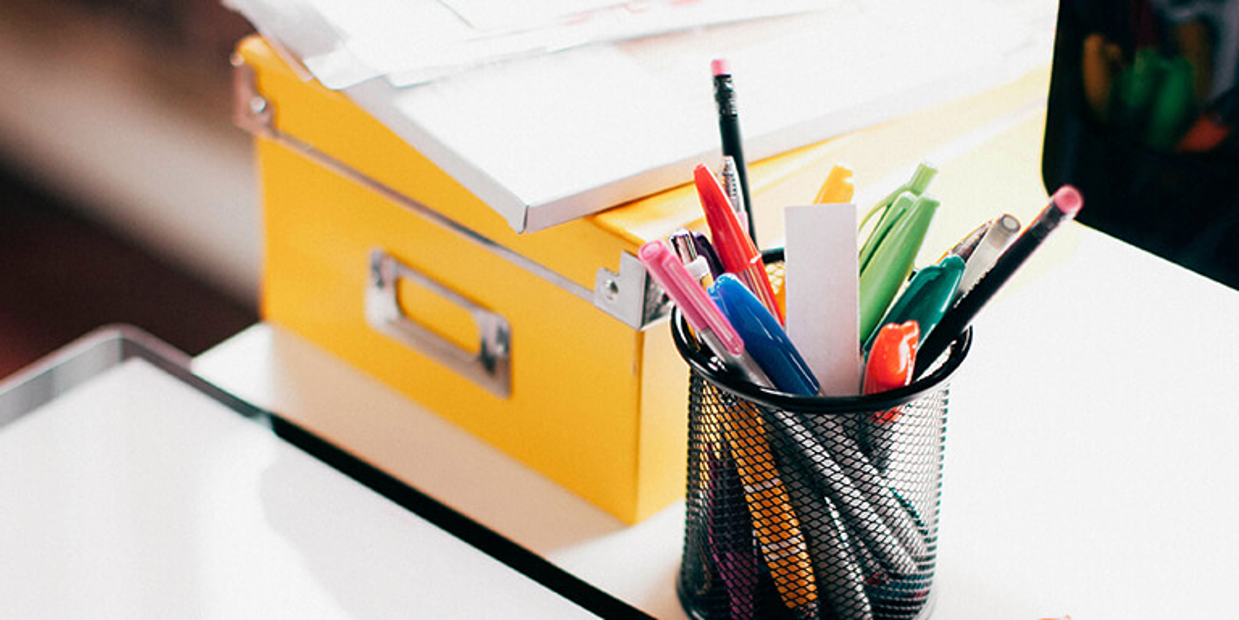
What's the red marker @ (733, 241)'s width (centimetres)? 1
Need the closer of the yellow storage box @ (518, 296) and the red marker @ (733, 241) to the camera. red marker
